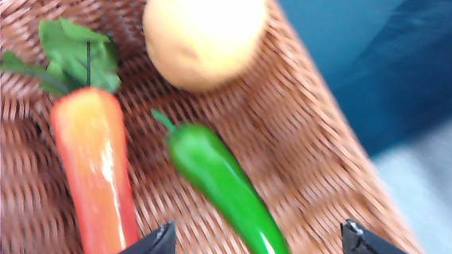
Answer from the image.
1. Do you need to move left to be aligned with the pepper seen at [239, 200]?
yep
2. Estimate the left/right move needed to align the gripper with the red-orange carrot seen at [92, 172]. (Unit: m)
left 0.093 meters
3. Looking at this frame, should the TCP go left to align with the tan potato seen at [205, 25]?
yep
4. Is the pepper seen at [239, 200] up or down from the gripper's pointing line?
down
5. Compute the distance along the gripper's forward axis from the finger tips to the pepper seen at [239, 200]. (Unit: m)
0.076 meters
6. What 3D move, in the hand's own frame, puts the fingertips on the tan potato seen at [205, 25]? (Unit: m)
left 0.029 meters; up 0.071 meters; forward 0.087 meters
